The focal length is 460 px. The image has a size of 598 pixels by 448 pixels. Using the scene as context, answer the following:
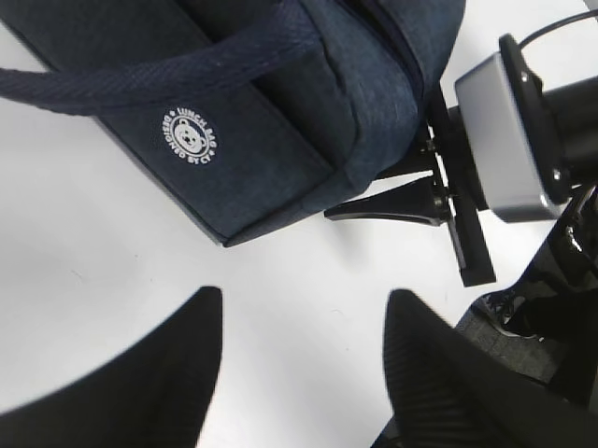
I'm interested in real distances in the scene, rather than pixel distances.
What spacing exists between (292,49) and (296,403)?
25.0 centimetres

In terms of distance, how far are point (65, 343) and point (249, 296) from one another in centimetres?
11.5

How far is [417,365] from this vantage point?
0.095 m

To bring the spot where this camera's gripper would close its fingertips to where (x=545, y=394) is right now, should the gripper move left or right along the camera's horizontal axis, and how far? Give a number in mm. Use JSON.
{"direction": "right", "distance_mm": 37}

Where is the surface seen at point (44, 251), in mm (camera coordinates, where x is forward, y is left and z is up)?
(278, 152, -26)

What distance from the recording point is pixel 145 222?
306mm

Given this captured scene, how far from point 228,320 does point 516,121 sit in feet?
0.702

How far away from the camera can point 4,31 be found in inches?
11.72

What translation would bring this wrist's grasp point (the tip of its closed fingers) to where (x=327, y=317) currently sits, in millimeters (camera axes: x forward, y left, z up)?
(223, -19, -50)

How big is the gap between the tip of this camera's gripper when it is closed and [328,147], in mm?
102

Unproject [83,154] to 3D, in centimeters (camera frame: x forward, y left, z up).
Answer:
(30.0, 14.0, 3.5)

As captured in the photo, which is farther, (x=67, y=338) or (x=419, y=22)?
(x=67, y=338)

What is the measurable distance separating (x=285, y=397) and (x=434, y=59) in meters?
0.235

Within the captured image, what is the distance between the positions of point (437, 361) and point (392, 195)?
7.61 inches

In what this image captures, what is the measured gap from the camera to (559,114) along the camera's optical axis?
0.207 metres

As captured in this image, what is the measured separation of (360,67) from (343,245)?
0.701 feet

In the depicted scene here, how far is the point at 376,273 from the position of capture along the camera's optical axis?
14.62 inches

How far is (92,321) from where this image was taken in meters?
0.279

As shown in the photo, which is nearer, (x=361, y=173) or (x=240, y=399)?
(x=361, y=173)

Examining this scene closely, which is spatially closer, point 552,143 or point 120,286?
point 552,143

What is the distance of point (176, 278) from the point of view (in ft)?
1.000

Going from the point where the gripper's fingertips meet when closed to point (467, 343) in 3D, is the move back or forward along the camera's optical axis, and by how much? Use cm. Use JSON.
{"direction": "back", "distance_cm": 3.0}

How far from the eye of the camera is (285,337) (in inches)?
12.86

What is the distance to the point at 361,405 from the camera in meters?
0.337

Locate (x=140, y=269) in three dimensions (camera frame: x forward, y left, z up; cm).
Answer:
(29.7, 10.2, -3.9)
